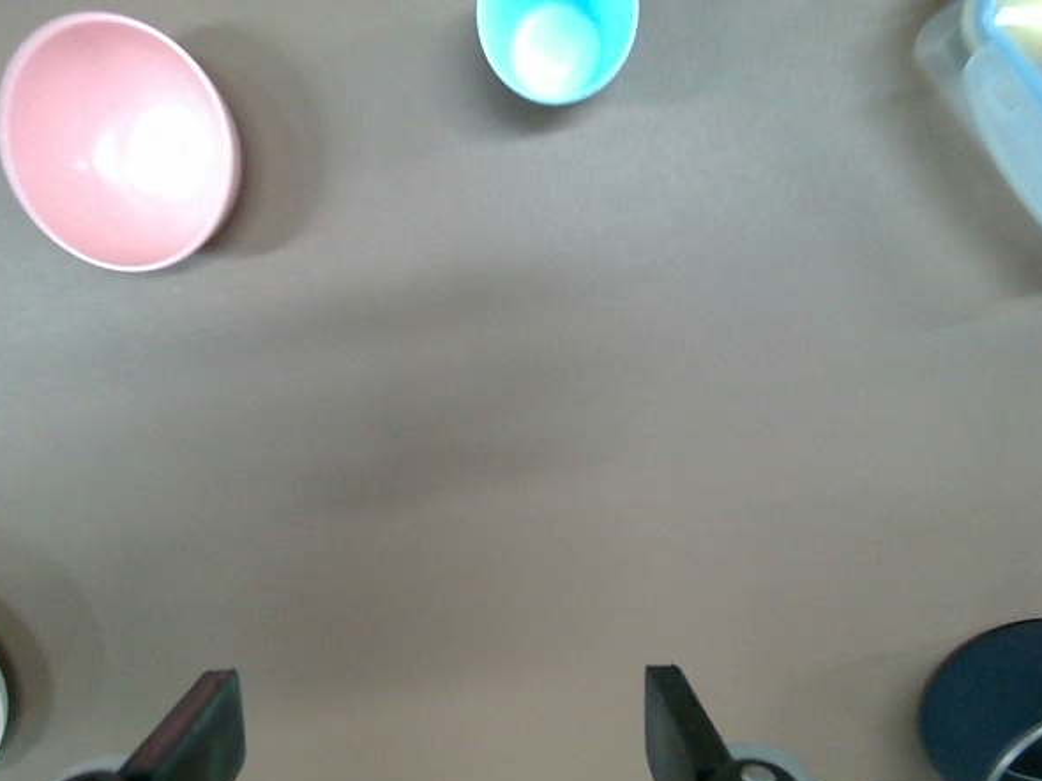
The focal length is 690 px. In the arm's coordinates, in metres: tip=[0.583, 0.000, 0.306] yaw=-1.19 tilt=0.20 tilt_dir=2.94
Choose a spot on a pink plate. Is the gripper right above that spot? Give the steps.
Pink plate: at (117, 133)
Going straight down, the gripper lands at: (521, 387)
Error right in the image: about -0.247 m
Error up in the image: about 0.163 m
Image right, in the arm's axes = (cos(yaw), sin(yaw)) = (cos(-1.19), sin(-1.19)) = (0.372, -0.928)
Image up, in the arm's axes = (-sin(yaw), cos(yaw)) = (0.928, 0.372)
Move = error right * image right + error up * image up = -0.247 * (0.372, -0.928) + 0.163 * (0.928, 0.372) = (0.059, 0.290) m
Goal = tip + move = (0.583, 0.000) + (0.059, 0.290) = (0.642, 0.290) m
Distance to move = sqrt(0.059^2 + 0.290^2) = 0.296 m
Lined up (within 0.02 m)? 0.296 >= 0.02, so no
